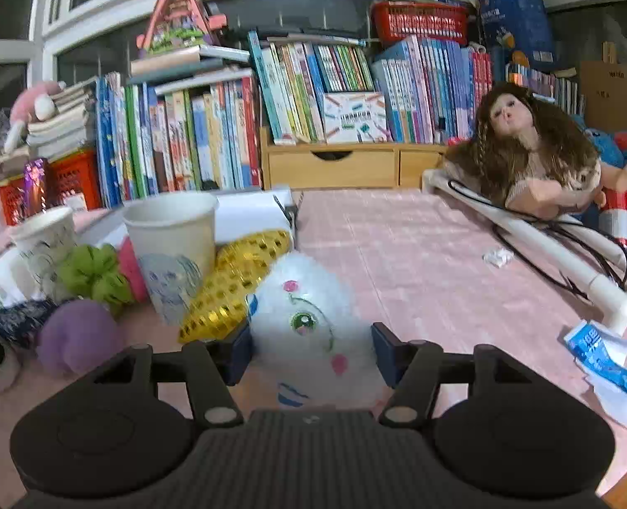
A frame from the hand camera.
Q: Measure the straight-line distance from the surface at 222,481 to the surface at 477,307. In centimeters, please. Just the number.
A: 23.8
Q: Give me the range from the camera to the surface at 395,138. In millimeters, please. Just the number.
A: 552
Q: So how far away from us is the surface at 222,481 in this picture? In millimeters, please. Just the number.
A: 38
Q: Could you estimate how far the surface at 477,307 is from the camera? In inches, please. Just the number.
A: 8.8
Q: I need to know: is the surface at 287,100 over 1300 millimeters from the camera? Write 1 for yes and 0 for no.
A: 0
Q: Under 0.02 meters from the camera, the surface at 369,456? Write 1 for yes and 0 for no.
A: 0
